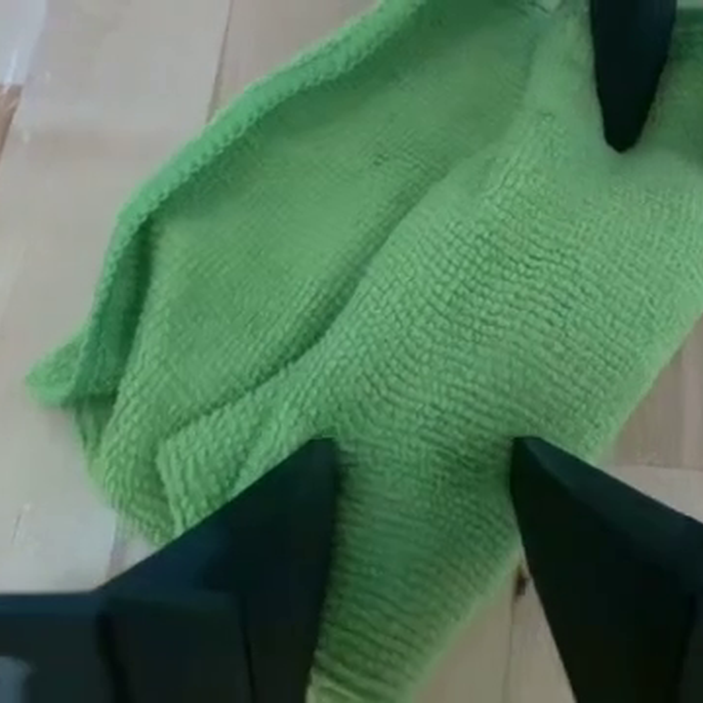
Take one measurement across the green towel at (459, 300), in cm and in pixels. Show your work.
Physical span ≈ 10.2 cm
Edge pixels: (224, 113), (620, 427)
Span in pixels = √((620 − 224)² + (427 − 113)²) = 505 px
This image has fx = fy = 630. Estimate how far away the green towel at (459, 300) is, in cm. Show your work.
Depth = focal length × physical span ÷ span in pixels = 630 × 10.2 ÷ 505 = 12.7 cm
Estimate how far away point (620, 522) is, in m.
0.07
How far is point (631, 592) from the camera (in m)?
0.07
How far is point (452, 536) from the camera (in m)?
0.11
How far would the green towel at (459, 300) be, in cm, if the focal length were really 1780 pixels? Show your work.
Depth = focal length × physical span ÷ span in pixels = 1780 × 10.2 ÷ 505 = 36.0 cm
